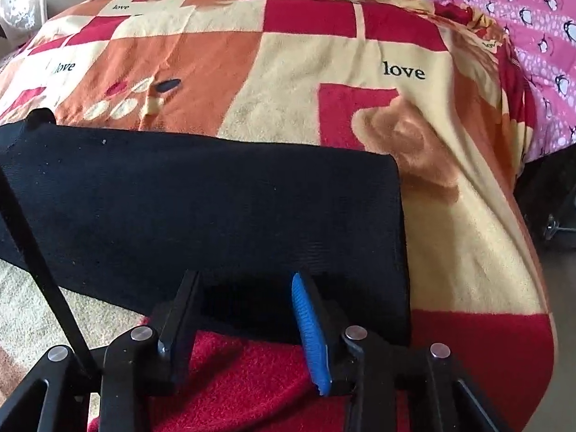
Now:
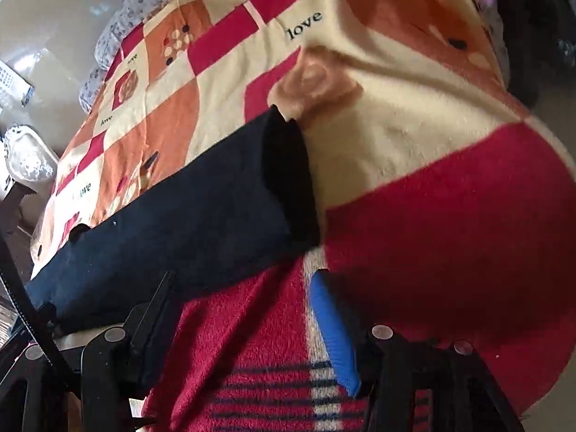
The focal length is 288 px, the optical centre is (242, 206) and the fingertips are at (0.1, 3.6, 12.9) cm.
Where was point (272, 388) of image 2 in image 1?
out of view
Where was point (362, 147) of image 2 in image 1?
[451, 260]
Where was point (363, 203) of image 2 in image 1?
[442, 320]
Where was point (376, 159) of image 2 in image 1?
[460, 281]
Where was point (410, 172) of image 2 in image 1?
[480, 313]
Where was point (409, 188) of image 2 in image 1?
[476, 329]
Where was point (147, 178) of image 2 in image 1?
[158, 105]
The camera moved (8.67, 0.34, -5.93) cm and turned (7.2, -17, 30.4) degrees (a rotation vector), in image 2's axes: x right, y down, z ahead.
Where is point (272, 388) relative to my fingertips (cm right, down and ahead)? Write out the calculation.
Same point in image 1: out of view, so can't triangulate
Depth by eye ~ 11.1 cm
Right of the camera ~ 1.3 cm
Down from the camera ~ 8.3 cm
Offset = (right, down, depth) - fingertips = (1.3, 8.3, 11.1) - (0.1, 3.6, 12.9) = (1.2, 4.7, -1.8) cm
Would the fingertips close on that exact spot? no
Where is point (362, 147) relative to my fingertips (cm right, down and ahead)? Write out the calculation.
Same point in image 1: (451, 260)
Lens distortion: too large to triangulate
Depth by eye ~ 14.8 cm
Right of the camera ~ 6.6 cm
Down from the camera ~ -3.2 cm
Offset = (right, down, depth) - fingertips = (6.6, -3.2, 14.8) - (0.1, 3.6, 12.9) = (6.5, -6.8, 1.9) cm
Would the fingertips close on that exact spot? no
